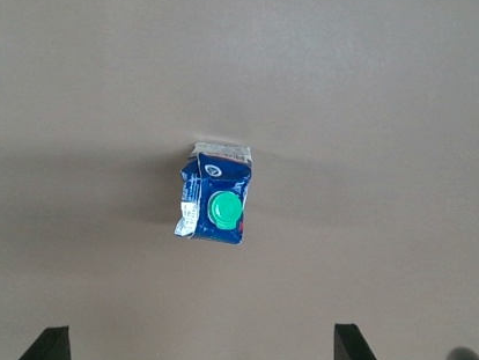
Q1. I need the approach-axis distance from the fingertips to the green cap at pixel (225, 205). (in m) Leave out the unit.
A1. 0.258

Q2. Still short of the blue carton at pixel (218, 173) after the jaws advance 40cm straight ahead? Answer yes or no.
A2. no

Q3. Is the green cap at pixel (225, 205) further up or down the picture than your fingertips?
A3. up

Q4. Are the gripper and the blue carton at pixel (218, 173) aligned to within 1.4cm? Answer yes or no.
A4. no

